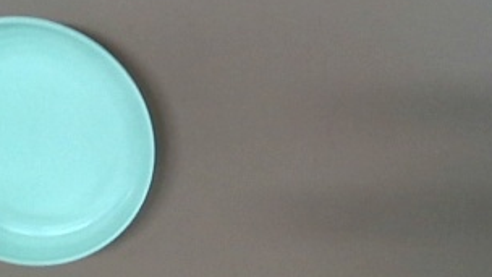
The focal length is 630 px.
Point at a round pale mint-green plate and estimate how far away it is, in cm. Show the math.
Position in the image: (26, 133)
Opposite edges: (17, 264), (36, 18)
Size in the image = √((36 - 17)² + (264 - 18)²) = 247 px
Physical size ≈ 20.1 cm
Depth = focal length · physical size / size in the image = 630 · 20.1 / 247 = 51.3 cm
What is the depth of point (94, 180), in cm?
50.9
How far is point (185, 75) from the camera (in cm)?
48.7
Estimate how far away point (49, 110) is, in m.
0.495
